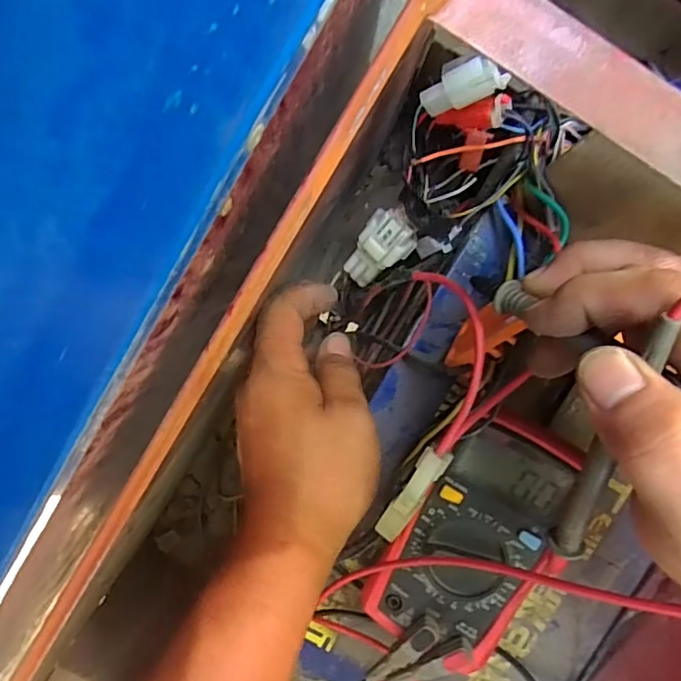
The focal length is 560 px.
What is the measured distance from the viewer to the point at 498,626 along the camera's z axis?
27.7 cm

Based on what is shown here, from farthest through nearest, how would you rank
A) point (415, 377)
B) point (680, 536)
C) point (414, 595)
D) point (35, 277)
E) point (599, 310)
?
point (415, 377)
point (414, 595)
point (599, 310)
point (680, 536)
point (35, 277)

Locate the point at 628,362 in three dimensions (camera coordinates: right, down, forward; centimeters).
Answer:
(8.7, 0.7, 16.8)

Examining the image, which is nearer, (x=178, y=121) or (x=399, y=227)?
(x=178, y=121)

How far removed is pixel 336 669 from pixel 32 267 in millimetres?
321

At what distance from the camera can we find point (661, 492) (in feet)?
0.514

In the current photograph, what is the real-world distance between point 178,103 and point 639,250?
0.590ft

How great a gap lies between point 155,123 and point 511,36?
138 millimetres

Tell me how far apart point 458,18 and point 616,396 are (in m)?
0.132

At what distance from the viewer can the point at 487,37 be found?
18.5 cm

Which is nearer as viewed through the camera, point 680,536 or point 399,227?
point 680,536

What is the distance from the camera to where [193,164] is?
0.128m

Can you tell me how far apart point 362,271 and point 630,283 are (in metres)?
0.172

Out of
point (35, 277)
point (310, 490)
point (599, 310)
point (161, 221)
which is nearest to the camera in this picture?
point (35, 277)

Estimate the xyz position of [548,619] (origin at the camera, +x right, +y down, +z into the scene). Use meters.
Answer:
(0.121, 0.162, 0.324)

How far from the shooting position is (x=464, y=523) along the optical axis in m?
0.279

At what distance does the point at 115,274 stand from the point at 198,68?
0.045 m

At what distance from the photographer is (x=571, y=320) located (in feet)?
0.623

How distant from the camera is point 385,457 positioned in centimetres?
31.6

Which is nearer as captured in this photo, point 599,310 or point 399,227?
point 599,310

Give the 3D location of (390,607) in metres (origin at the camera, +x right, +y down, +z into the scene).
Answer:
(0.026, 0.138, 0.288)

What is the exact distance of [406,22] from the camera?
18.4 cm

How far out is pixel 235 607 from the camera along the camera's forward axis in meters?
0.233
